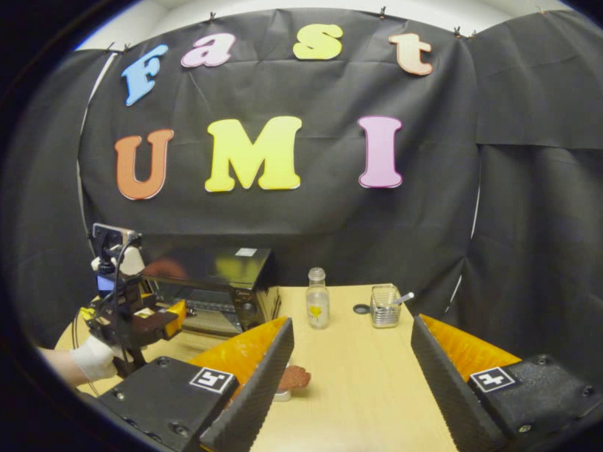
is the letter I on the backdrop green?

No, the letter I is pinkish purple.

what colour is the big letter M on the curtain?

Yellow

I need the actual distance from the wooden table located at (362,394) to pixel (248,155), not the on-screen one. [m] Leave out the unit.

0.896

does the oven located at (221,283) exceed 0.4 metres in distance from the camera
Answer yes or no.

yes

What's the camera's distance to the wooden table located at (362,394)? [m] Leave out the unit.

0.353

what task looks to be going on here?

Two hand-held grippers seem to be working at a table with an oven and some food, possibly a cooking task, though the exact step isn't clear.

